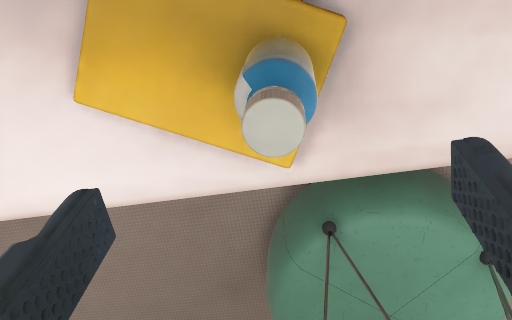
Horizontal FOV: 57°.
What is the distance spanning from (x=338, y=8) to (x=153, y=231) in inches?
41.01

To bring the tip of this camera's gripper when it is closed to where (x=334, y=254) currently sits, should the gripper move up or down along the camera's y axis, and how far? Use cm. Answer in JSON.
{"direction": "down", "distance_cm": 17.7}

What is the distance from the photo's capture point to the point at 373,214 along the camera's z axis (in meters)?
0.915

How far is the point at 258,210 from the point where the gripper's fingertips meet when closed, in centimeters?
101.6

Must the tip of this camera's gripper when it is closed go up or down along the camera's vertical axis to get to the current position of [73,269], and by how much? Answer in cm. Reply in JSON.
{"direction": "down", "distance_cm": 2.0}

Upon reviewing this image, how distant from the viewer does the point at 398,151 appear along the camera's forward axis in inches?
11.00

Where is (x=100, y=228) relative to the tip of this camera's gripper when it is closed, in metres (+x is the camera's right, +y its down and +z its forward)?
(-0.055, 0.012, 0.000)

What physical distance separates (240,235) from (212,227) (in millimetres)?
73

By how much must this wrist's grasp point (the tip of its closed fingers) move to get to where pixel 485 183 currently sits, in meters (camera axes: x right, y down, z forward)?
(0.051, -0.004, -0.036)

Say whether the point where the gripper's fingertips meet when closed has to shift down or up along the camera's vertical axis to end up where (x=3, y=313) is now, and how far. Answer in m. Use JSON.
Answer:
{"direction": "down", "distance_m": 0.023}

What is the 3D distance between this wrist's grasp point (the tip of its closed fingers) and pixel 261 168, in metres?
0.138

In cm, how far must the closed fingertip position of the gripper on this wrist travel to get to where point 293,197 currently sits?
99.4

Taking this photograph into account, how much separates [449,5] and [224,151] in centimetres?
14.6

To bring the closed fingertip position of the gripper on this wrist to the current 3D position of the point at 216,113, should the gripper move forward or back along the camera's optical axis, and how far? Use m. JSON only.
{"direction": "forward", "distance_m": 0.110}

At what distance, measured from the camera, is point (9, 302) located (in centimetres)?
10.6

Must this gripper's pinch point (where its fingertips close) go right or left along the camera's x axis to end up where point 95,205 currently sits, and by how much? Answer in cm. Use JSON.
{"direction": "left", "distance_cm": 5.6}

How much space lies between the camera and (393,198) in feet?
3.046

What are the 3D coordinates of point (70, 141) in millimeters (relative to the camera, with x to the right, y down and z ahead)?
(-113, -11, 289)

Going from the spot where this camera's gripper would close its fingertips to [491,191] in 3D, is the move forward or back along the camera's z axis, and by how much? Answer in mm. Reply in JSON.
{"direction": "back", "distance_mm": 40}

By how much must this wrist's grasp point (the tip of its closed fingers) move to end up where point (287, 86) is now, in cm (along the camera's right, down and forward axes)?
(0.8, -4.0, 3.9)
